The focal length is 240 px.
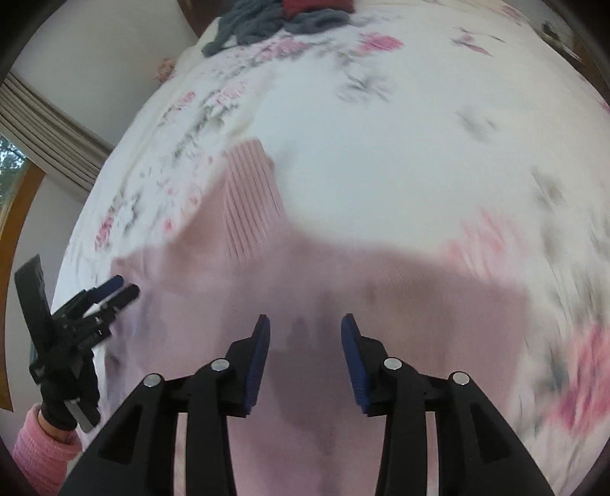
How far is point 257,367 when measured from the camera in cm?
8.7

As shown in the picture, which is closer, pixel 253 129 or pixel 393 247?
pixel 393 247

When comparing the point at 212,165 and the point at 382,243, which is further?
the point at 212,165

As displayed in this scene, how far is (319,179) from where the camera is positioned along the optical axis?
225 mm

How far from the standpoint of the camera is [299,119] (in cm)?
27.3

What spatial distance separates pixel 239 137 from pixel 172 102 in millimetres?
471

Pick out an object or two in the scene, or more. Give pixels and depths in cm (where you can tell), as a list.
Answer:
- pink sleeve (38,454)
- floral bedspread (400,133): 20.1 cm

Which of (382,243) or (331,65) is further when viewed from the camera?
(331,65)

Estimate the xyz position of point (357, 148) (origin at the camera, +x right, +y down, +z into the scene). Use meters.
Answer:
(0.054, -0.114, 0.218)

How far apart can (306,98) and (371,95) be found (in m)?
0.100

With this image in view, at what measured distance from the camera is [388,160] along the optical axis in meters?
0.197

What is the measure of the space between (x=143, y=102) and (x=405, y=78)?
66.52 inches

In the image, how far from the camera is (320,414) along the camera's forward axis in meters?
0.145

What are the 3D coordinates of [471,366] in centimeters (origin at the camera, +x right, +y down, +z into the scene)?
(11.1, 7.0, 11.5)

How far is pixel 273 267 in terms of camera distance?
0.675 feet

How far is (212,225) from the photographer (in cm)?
25.8

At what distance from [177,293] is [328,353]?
0.618 feet

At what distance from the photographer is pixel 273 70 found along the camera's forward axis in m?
0.357
